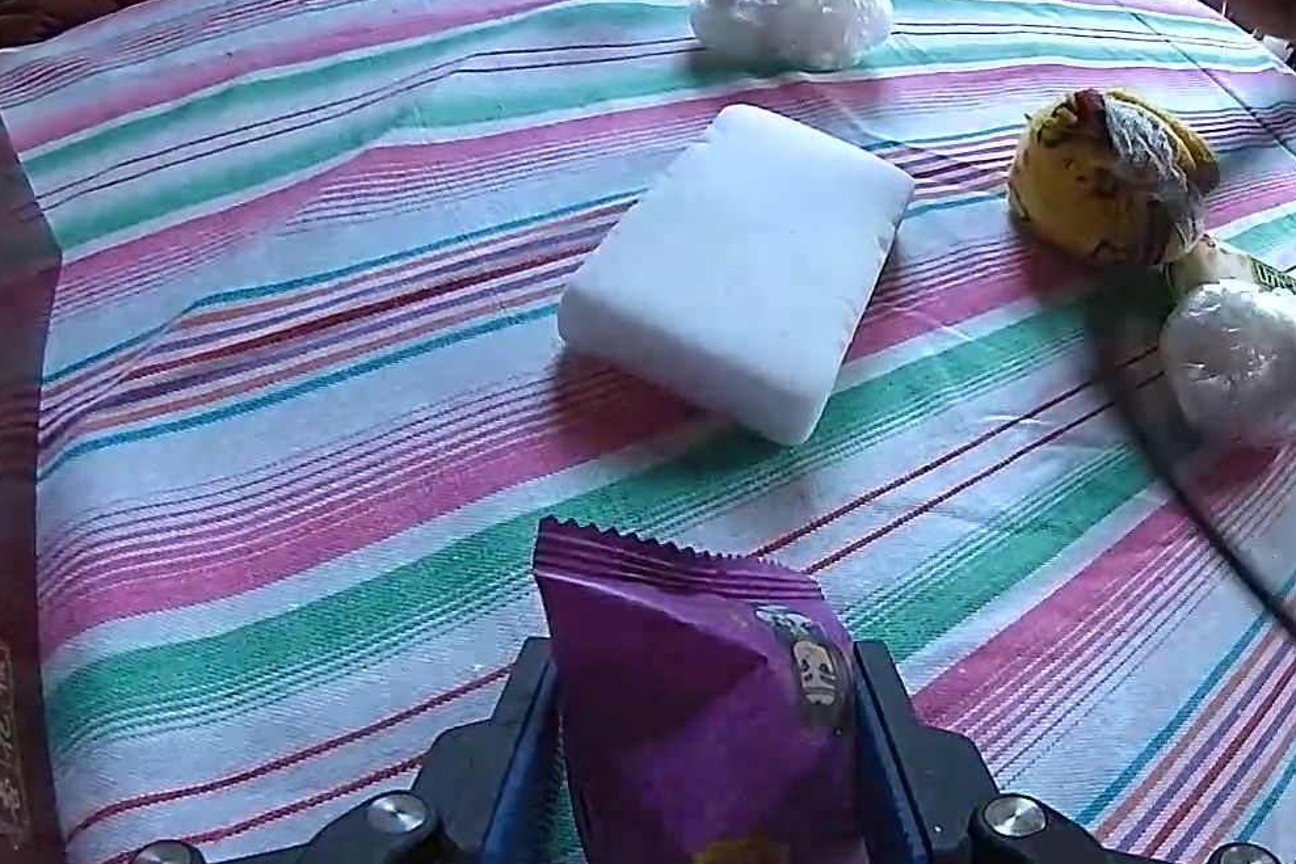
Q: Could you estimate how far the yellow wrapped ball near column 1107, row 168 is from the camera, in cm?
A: ~19.4 cm
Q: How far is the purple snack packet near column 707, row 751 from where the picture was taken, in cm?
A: ~9.9 cm
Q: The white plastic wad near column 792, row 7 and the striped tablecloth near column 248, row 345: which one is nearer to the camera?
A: The striped tablecloth
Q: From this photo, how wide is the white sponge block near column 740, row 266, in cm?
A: ~5.7 cm
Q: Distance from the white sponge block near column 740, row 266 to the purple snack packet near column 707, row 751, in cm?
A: ~10.5 cm
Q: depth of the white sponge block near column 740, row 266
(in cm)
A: ~16.9 cm
